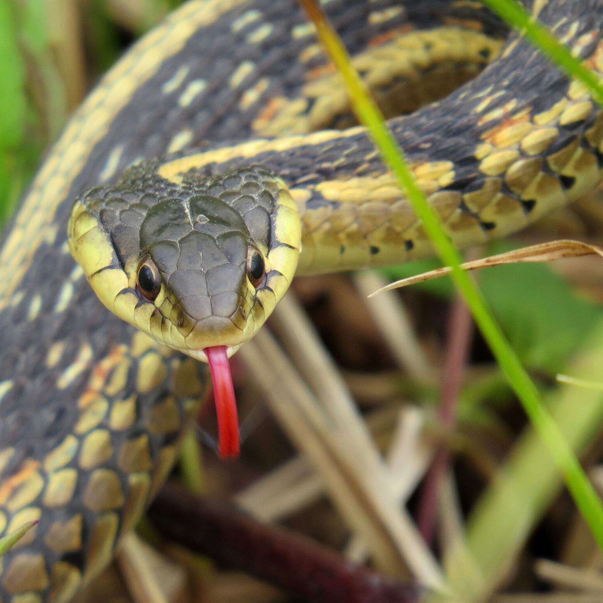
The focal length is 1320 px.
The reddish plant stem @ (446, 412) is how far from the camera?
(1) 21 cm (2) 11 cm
(2)
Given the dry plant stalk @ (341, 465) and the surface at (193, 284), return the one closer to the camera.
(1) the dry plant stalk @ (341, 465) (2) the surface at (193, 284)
(2)
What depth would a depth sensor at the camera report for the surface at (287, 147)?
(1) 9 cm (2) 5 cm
(1)
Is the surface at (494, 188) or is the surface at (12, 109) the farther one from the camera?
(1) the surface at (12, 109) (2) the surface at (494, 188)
(1)
